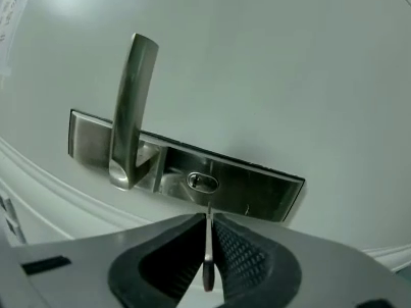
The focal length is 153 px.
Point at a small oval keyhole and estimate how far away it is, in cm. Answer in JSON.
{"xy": [204, 184], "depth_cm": 17.8}
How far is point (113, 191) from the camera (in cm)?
19.4
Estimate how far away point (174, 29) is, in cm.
15.3
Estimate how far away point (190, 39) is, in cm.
15.6
